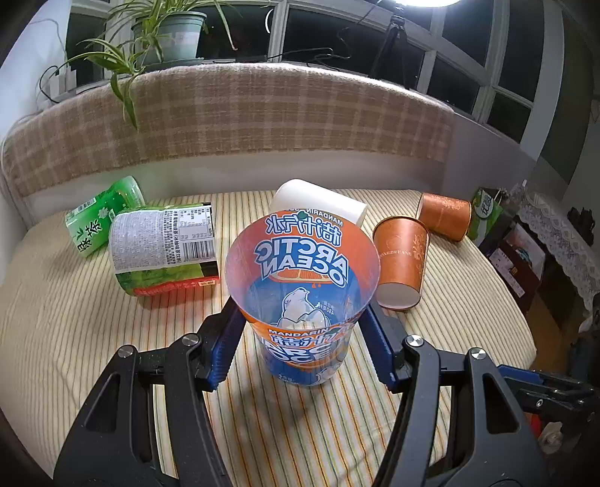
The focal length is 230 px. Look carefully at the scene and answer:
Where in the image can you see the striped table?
[75,318]

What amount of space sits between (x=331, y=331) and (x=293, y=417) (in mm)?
121

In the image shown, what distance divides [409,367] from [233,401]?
0.15 metres

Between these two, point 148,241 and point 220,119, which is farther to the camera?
point 220,119

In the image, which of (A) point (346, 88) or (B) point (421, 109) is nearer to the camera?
(A) point (346, 88)

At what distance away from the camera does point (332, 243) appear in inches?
4.69

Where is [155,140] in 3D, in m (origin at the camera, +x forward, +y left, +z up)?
(0.262, 0.208, 0.141)

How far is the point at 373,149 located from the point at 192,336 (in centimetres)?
40.9

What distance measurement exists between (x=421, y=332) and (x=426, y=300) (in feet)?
0.15

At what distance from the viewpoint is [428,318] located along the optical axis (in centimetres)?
22.2

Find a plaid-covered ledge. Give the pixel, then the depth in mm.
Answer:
(263, 120), 296 mm

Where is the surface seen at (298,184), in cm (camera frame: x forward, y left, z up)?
(25.1, 0.2, 6.0)

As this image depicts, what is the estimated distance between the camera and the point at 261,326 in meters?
0.08

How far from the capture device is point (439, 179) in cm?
49.9

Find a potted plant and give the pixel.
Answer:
(169,38)

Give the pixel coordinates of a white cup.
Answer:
[319, 204]

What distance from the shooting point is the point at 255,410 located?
14.1 centimetres

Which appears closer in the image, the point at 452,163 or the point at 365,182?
the point at 365,182

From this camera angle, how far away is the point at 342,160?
0.39m

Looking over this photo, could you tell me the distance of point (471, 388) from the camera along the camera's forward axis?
4.7 cm

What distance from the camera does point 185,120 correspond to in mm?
259
